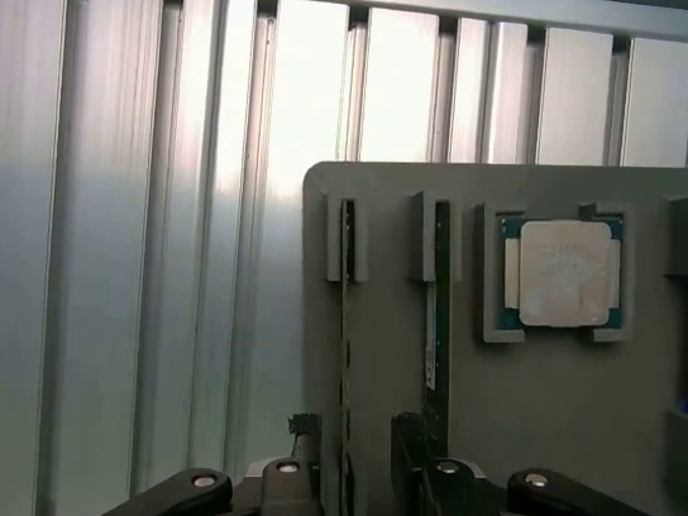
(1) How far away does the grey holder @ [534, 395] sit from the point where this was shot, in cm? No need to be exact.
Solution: ~22 cm
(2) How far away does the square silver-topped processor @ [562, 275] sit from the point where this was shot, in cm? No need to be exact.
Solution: ~20 cm
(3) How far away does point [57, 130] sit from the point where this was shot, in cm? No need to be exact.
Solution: ~21 cm
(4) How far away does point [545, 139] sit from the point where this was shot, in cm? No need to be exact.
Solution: ~23 cm
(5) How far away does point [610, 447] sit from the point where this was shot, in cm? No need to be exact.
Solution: ~22 cm
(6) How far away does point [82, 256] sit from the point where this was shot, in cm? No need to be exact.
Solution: ~21 cm
